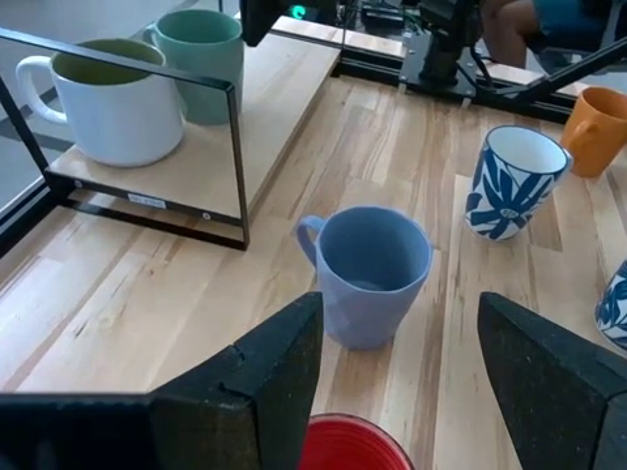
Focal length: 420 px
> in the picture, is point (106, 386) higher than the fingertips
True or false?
false
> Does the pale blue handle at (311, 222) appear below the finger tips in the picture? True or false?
false
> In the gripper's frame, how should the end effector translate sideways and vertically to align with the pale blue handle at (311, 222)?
left: 0.058 m and down: 0.052 m
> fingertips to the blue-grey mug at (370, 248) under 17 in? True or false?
true
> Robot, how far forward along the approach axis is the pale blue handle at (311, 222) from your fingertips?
approximately 0.237 m
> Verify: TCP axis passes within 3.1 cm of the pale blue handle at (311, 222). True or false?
false
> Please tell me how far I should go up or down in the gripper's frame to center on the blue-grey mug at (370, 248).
down: 0.080 m
